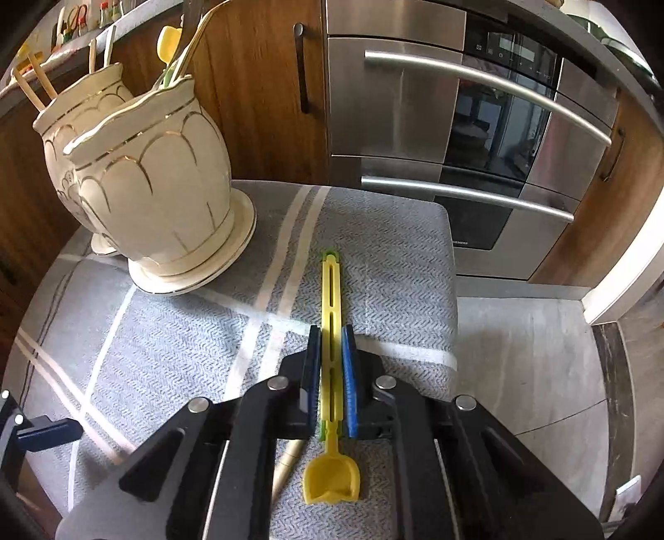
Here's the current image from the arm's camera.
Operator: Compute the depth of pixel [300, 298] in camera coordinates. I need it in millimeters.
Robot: 144 millimetres, roughly.
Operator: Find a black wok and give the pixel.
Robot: I can't tell, because I don't see any black wok.
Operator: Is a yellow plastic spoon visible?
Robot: Yes.
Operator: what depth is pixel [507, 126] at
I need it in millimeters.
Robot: It's about 301 millimetres away.
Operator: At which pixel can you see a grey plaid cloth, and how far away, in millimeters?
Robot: [174, 345], 127 millimetres
